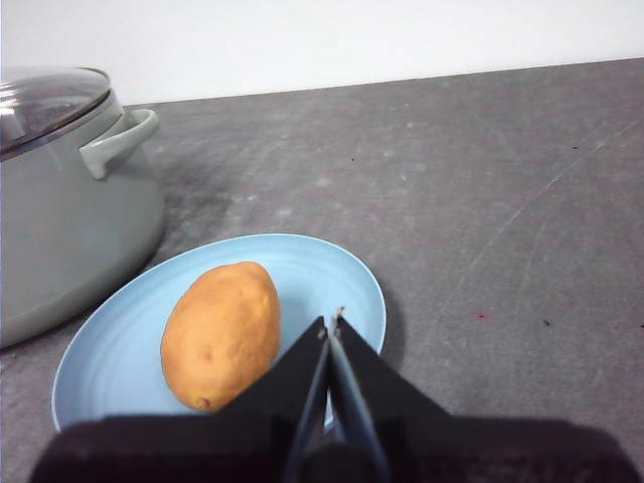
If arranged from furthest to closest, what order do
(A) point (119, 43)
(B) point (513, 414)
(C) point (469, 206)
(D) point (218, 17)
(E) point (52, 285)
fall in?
(A) point (119, 43)
(D) point (218, 17)
(C) point (469, 206)
(E) point (52, 285)
(B) point (513, 414)

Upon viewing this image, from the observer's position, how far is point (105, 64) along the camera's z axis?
796 millimetres

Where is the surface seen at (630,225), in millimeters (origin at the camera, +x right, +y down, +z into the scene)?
(222, -10, 337)

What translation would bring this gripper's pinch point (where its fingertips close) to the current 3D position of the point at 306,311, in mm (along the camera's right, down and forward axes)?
(-16, 23, 179)

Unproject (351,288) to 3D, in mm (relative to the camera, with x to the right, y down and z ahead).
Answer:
(15, 34, 314)

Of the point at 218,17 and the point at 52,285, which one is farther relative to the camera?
the point at 218,17

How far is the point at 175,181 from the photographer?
53.8 centimetres

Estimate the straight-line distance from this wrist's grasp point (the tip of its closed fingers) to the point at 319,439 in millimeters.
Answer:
33

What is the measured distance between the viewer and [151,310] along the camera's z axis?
1.095 ft

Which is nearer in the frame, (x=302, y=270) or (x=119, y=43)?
(x=302, y=270)

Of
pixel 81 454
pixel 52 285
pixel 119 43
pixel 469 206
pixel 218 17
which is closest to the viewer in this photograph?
pixel 81 454

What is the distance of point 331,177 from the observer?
0.48 metres

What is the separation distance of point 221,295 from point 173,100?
671 millimetres

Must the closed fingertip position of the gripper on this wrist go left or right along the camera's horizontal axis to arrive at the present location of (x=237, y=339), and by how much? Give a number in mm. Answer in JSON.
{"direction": "left", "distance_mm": 48}

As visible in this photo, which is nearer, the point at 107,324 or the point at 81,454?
the point at 81,454

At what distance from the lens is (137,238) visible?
35.9cm

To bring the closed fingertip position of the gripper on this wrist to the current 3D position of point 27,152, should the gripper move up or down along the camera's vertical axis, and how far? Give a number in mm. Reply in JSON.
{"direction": "up", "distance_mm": 80}

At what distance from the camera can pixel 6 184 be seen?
0.27m

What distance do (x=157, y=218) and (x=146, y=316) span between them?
0.09 meters

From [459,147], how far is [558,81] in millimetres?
227

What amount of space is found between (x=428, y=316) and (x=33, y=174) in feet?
0.87

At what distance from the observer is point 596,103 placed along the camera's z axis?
52.6cm

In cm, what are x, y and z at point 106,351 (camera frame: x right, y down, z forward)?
(-14.8, 7.4, 30.3)

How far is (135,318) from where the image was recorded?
0.33 meters

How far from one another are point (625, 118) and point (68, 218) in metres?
0.53

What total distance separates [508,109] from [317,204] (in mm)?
285

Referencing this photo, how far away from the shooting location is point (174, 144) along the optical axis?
0.64 metres
